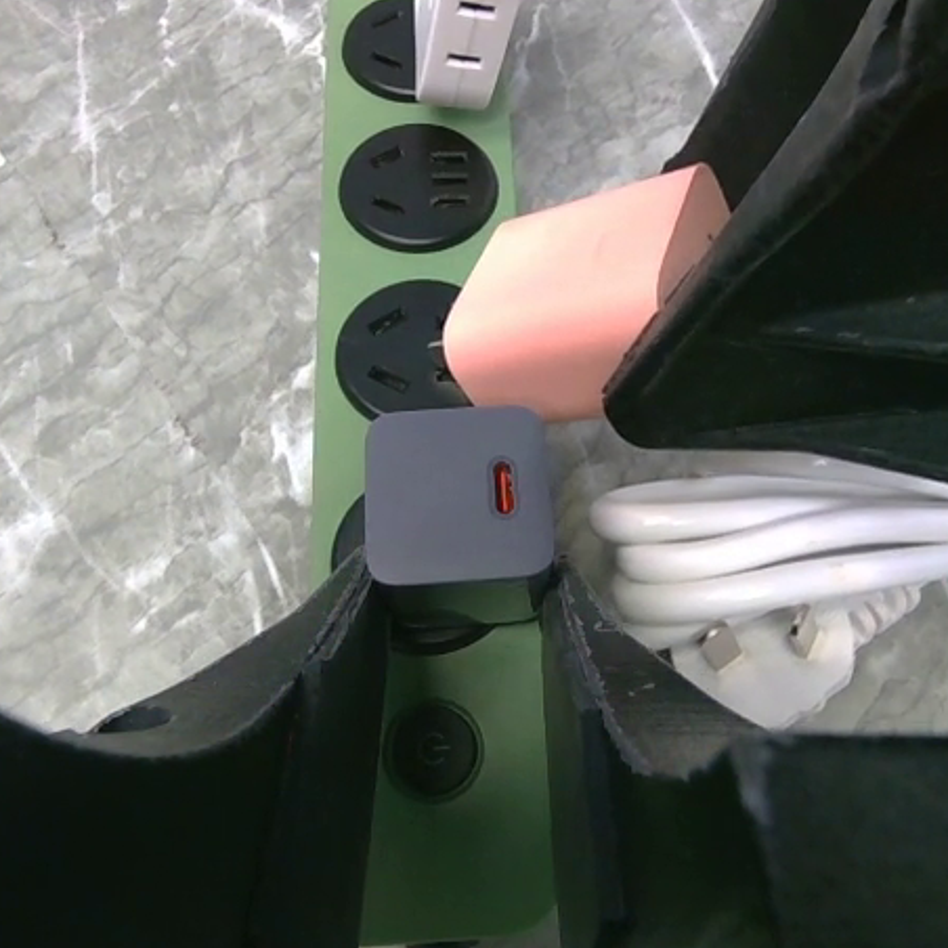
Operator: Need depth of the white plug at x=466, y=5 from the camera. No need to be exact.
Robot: 7 inches
